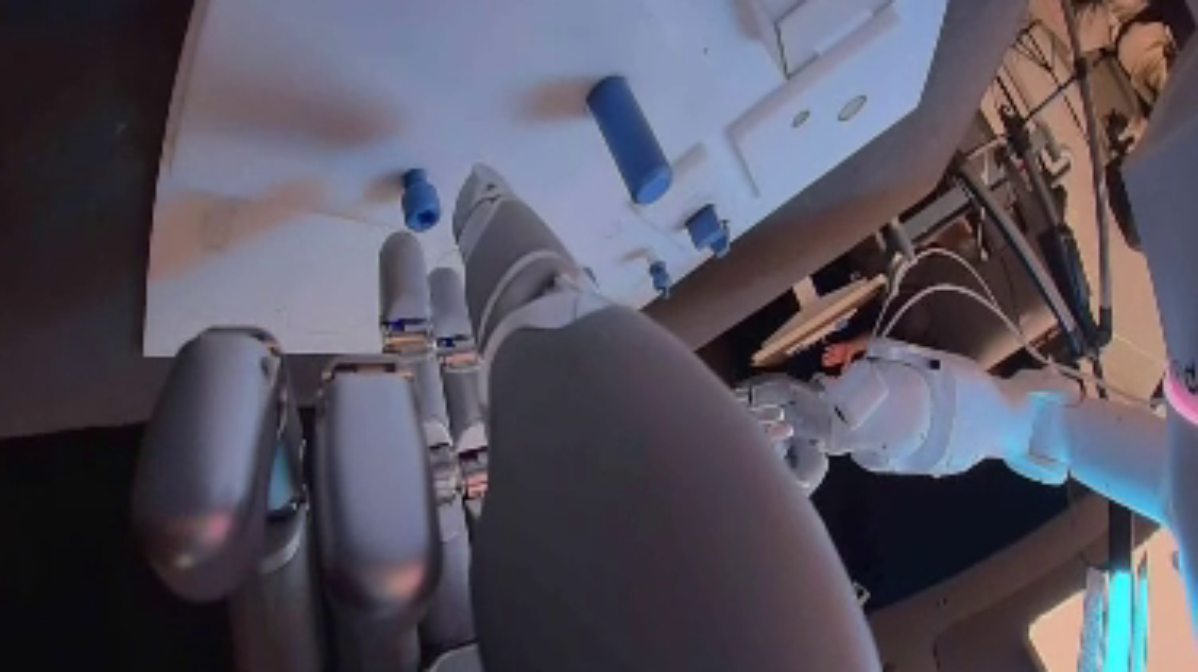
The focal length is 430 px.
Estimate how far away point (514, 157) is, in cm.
17.4
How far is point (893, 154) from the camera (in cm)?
33.6
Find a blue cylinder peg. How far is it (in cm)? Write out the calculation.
Pixel: (632, 144)
Endpoints: (600, 81), (659, 198)
Size in the image = √((659 - 600)² + (198 - 81)²) = 131 px
Real size ≈ 4.4 cm
Distance = focal length · real size / size in the image = 430 · 4.4 / 131 = 14.4 cm
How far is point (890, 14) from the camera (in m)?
0.155
